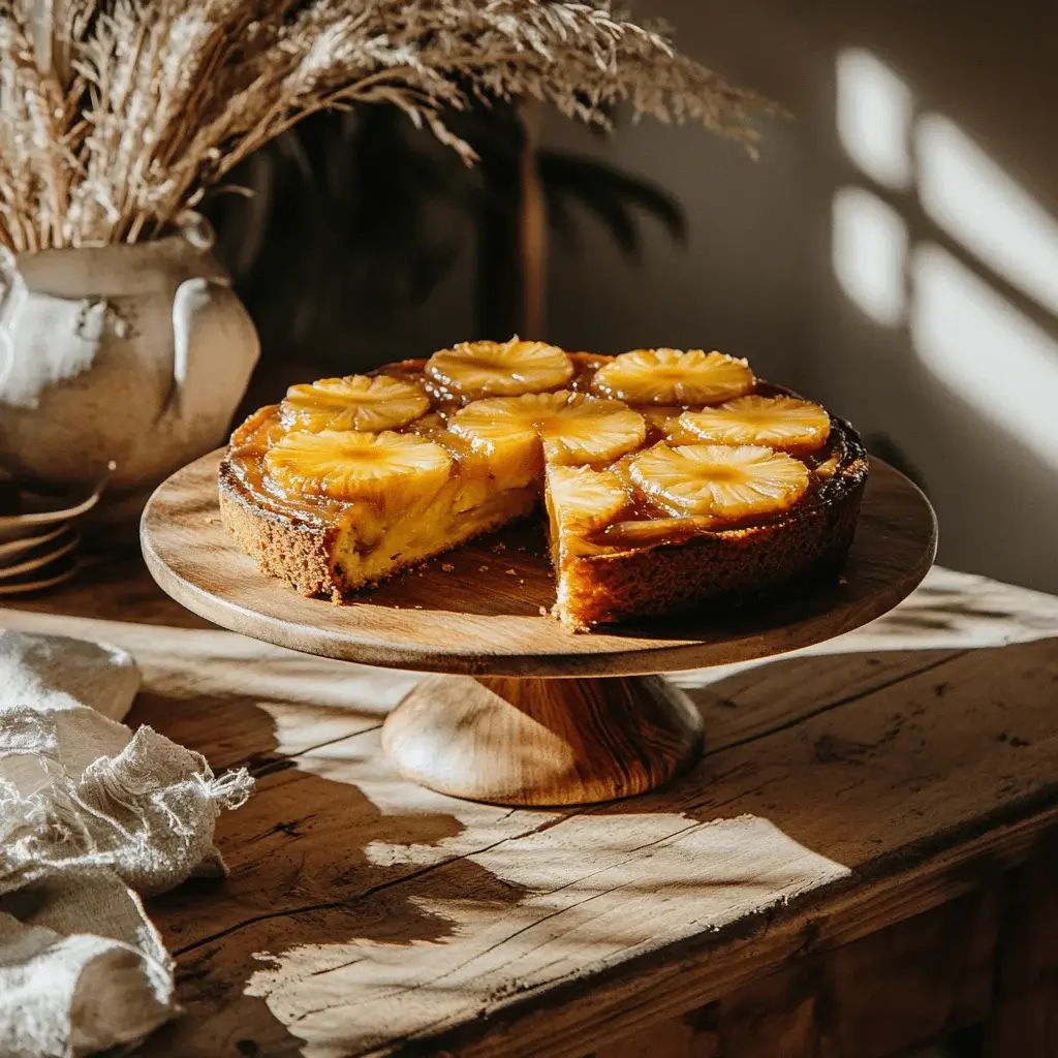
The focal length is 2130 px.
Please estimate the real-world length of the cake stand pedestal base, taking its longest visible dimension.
The longest side of the cake stand pedestal base is approximately 125 mm.
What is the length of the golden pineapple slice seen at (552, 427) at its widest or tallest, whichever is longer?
End to end, the golden pineapple slice seen at (552, 427) spans about 78 mm.
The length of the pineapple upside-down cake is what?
End to end, the pineapple upside-down cake spans about 249 mm.
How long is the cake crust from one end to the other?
Physically, the cake crust is about 228 mm in length.
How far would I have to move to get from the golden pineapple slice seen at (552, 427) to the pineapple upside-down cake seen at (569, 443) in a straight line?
The segment joining the golden pineapple slice seen at (552, 427) and the pineapple upside-down cake seen at (569, 443) has a length of 20 mm.
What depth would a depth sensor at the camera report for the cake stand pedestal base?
The distance between the lens and the cake stand pedestal base is 833 mm.
